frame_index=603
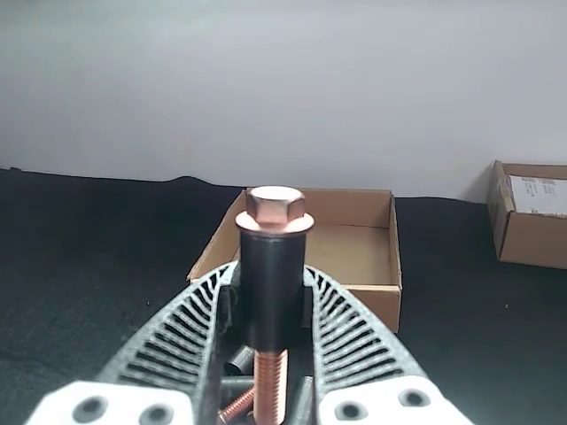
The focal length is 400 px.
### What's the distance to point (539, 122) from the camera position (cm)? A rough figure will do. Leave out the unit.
40

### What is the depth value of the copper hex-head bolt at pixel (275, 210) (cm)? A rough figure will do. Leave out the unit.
11

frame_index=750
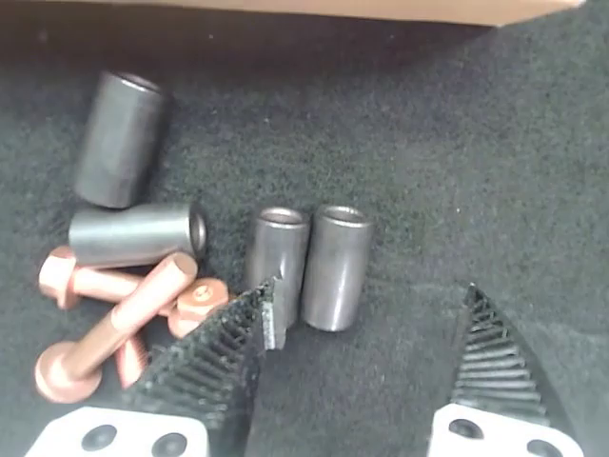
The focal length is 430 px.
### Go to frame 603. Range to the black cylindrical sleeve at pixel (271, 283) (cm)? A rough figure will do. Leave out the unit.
12

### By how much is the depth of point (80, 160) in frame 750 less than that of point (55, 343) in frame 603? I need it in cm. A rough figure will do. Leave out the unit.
19

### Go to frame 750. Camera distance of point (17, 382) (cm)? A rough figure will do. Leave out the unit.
16

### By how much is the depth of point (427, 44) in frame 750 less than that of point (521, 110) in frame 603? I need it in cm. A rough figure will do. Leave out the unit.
28

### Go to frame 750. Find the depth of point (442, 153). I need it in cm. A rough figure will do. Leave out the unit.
13

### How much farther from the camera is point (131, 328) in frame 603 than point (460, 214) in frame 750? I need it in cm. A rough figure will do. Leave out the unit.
19

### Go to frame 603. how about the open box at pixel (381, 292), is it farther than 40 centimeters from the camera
nope

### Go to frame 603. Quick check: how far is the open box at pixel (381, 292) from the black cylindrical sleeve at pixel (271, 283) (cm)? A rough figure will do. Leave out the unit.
18

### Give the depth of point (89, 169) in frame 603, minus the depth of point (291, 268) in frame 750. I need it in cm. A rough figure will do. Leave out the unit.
48

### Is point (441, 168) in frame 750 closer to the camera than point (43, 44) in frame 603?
yep

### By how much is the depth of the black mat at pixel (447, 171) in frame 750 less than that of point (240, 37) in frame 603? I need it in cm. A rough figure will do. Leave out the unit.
31

